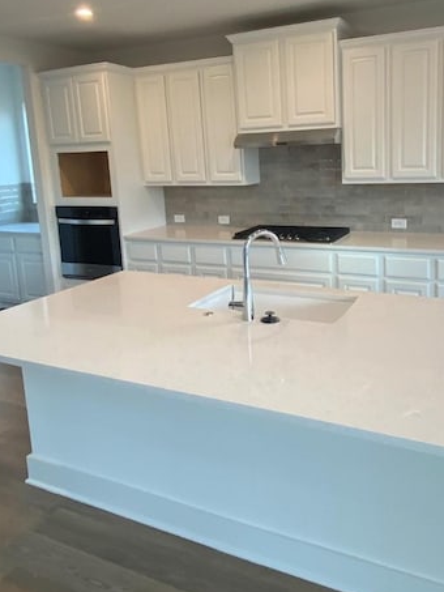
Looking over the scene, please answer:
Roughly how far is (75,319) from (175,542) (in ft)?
3.40

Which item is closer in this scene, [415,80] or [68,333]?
[68,333]

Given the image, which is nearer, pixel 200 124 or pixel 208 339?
pixel 208 339

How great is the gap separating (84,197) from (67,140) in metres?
0.55

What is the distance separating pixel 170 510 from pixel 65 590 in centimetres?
45

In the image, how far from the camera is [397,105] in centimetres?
341

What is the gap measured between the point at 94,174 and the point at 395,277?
10.6 feet

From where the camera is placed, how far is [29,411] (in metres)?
2.69

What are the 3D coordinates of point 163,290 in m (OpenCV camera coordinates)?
(-0.29, -0.05, 2.71)

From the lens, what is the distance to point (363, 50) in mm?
3402

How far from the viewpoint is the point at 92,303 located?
258cm

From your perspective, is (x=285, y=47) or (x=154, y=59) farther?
(x=154, y=59)

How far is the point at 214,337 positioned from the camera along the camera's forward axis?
78.6 inches

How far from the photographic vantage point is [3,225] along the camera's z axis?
6.01 m

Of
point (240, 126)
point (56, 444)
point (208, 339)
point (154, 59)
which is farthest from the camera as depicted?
point (154, 59)

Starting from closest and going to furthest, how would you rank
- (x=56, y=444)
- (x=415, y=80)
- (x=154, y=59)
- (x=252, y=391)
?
(x=252, y=391)
(x=56, y=444)
(x=415, y=80)
(x=154, y=59)

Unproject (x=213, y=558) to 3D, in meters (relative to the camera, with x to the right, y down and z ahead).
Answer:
(-0.01, 1.03, 2.17)

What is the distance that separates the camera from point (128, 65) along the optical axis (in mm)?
4939

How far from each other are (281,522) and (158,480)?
583 mm

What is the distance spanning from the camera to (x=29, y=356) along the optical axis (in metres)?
1.96

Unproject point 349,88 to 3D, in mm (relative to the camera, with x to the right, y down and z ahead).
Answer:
(982, -1605, 3532)

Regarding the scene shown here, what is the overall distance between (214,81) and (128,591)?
11.9 feet

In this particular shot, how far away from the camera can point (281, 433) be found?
192 centimetres
